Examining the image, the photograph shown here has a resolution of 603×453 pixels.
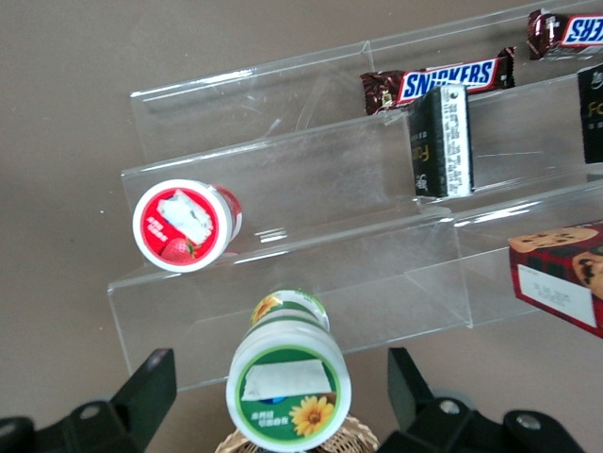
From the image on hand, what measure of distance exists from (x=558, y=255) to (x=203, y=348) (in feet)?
0.712

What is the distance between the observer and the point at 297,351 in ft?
0.504

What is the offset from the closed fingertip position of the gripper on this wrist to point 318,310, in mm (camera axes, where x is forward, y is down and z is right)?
(69, -2, 18)

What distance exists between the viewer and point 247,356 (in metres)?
0.152

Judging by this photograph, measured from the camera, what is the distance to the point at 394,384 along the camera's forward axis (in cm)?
12.6

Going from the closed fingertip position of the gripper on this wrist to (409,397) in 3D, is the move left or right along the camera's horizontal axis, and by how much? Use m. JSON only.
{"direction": "right", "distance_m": 0.040}

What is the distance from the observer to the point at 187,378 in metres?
0.239

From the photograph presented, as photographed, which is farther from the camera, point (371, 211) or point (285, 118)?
point (285, 118)

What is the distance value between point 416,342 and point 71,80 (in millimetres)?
454

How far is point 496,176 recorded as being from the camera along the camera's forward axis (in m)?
0.378

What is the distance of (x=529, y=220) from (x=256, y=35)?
30.2cm

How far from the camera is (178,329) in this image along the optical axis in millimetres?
235

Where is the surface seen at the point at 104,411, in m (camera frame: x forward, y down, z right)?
(0.096, 0.050, -0.054)

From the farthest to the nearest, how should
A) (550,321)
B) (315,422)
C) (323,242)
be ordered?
(550,321) > (323,242) > (315,422)

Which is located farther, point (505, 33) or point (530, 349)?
point (530, 349)

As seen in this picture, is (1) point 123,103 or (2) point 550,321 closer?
(1) point 123,103

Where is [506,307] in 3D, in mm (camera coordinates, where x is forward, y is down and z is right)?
(245, 54, 136)

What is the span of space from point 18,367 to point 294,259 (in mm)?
358

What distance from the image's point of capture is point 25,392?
387 millimetres

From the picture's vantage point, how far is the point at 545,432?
3.34 inches

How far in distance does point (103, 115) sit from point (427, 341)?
16.45 inches

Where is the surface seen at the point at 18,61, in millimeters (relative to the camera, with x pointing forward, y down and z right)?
(359, -164, -286)

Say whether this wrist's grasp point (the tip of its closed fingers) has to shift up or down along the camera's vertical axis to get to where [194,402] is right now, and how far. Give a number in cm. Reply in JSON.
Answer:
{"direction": "down", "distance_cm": 13.8}

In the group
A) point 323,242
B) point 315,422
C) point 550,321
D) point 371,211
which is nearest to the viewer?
point 315,422

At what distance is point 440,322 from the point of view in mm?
245

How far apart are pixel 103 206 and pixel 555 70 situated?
0.481 meters

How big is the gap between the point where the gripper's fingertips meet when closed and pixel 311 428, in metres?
0.035
